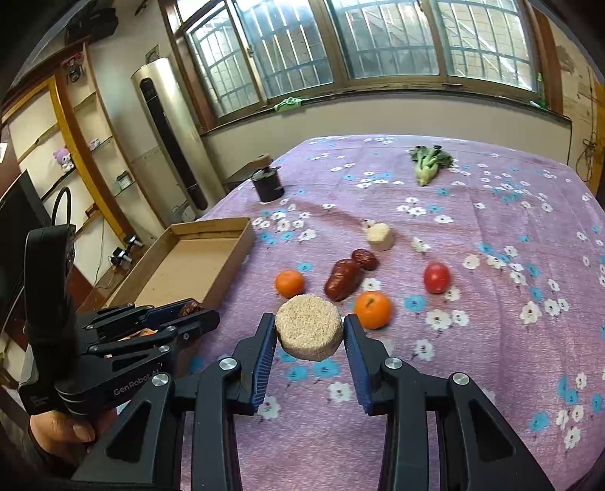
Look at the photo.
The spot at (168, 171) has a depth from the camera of 177.9 cm.
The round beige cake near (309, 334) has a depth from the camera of 10.4 cm.
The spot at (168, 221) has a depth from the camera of 195.3 cm.
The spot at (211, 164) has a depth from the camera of 185.7 cm.
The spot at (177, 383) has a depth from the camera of 6.8 cm.
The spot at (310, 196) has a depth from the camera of 42.9 cm.
